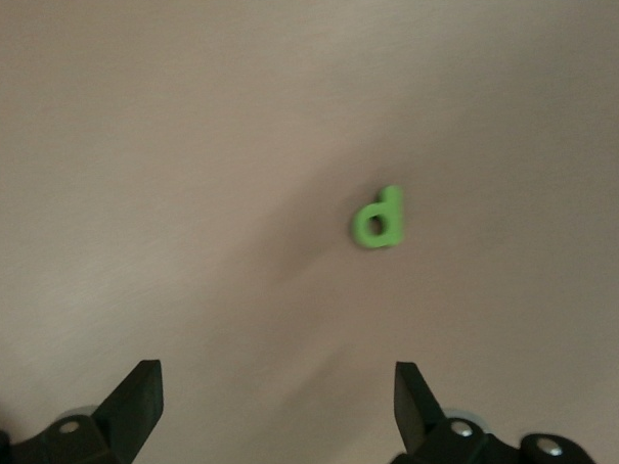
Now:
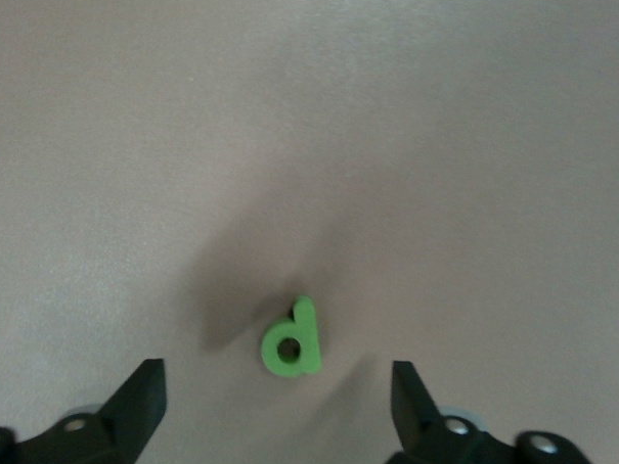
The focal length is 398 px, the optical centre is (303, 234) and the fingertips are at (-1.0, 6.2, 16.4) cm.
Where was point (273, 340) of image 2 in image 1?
[366, 216]
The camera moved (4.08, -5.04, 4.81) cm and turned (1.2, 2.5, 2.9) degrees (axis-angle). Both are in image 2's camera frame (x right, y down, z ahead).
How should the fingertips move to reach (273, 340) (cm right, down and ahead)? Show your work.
Match in image 1: (366, 216)
Lens distortion: small
With the camera's turn undone = (366, 216) rotated by (-1.2, -2.5, -2.9) degrees = (348, 222)
Disparity in y = 222 - 340 = -118 px
Pixels from centre = 222 - 234 = -12 px
Depth = (focal length * move down - pixels from centre * move ahead) / disparity = (398 * (-5.04) - (-12) * 4.81) / (-118) = (-2005.92 - (-57.72)) / (-118) = -1948.2 / (-118) = 16.5 cm
Right of the camera = (x - centre x) * depth / focal length = (273 - 303) * 16.5 / 398 = -1.2 cm
Down from the camera = (y - centre y) * depth / focal length = (340 - 234) * 16.5 / 398 = 4.4 cm
From the fingertips = (right, down, depth) - fingertips = (-1.2, 4.4, 16.5) - (-1.0, 6.2, 16.4) = (-0.2, -1.8, 0.1) cm
Is that point where the fingertips would close? maybe
